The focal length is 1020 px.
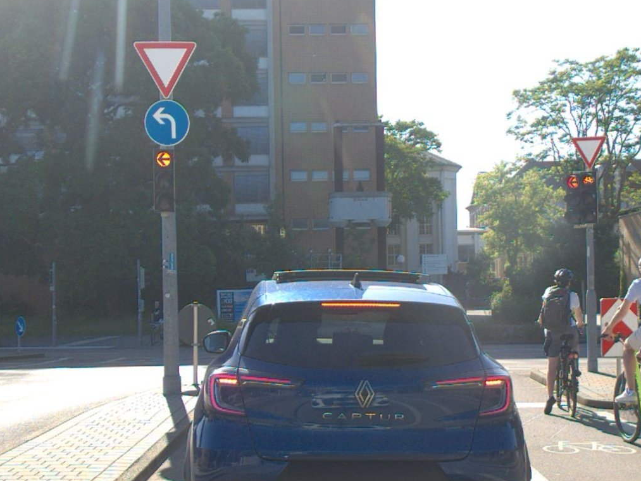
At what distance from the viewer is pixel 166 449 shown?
8992 mm

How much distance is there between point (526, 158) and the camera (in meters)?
69.6

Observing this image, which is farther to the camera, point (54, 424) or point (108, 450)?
point (54, 424)

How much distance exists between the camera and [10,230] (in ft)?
160

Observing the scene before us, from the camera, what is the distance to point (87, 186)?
5068 cm

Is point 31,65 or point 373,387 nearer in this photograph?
point 373,387

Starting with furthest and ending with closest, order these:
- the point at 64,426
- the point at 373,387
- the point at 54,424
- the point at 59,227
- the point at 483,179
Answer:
the point at 483,179 > the point at 59,227 > the point at 54,424 > the point at 64,426 > the point at 373,387

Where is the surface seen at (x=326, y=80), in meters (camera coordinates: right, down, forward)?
(0.48, -11.93, 80.41)

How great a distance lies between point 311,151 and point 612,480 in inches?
2851

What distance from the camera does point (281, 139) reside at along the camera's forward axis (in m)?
80.0

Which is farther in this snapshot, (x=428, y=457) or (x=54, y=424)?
(x=54, y=424)

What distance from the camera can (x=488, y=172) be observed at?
257ft

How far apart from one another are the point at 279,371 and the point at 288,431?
0.92 ft

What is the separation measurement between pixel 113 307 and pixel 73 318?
2.59m

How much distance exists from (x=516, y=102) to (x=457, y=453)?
68.8 metres

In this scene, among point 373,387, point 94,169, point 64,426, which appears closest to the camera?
point 373,387

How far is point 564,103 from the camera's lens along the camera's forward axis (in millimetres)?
73526

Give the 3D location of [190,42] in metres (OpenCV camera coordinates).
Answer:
(-1.76, -2.56, 14.07)

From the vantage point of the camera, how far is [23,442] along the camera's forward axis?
30.9ft

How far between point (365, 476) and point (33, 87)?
4783 cm

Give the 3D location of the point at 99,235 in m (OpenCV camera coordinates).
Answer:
(-10.99, -0.25, 51.29)

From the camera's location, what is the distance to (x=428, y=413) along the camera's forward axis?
189 inches

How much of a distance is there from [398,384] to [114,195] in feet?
172
